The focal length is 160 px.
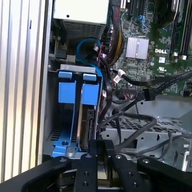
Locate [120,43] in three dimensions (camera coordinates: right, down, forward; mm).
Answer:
(39, -85, 257)

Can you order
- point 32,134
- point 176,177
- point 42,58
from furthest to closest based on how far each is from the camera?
point 32,134 → point 42,58 → point 176,177

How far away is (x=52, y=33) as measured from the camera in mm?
190

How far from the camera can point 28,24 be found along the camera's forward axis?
1.083ft

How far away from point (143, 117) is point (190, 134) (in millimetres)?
113

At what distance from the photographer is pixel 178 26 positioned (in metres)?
0.326

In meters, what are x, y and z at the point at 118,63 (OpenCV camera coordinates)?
(0.047, -0.068, 0.337)

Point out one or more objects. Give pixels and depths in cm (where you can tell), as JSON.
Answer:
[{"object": "disk", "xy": [89, 119], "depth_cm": 21.1}, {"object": "perforated cage", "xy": [148, 135], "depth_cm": 27.8}, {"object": "connector", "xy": [147, 95], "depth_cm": 17.4}, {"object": "looped blue cable", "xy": [87, 43]}]

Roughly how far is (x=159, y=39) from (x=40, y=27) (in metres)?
0.256

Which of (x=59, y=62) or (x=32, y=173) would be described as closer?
(x=32, y=173)

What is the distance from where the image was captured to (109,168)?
119 millimetres

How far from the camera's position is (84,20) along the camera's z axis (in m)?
0.182

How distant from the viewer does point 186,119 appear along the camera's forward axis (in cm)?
32.0

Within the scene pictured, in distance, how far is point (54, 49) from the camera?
205mm

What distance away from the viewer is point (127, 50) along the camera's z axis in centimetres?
33.0

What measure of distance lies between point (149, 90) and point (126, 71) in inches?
6.92

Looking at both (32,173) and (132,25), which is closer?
(32,173)

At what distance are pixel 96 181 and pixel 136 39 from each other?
305 mm
